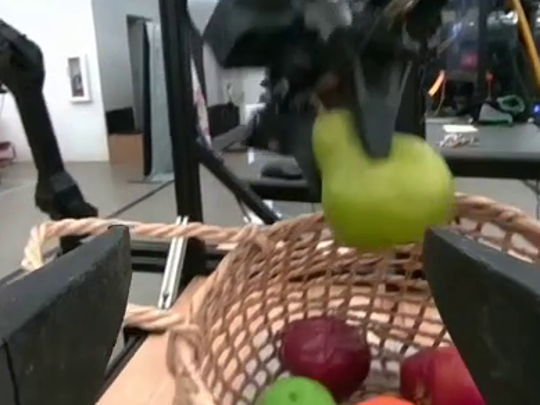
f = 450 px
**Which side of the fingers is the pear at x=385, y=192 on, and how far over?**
Right by 68 millimeters

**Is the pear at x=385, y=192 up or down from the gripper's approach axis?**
Down

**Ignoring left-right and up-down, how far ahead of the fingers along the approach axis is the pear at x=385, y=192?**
132 millimeters

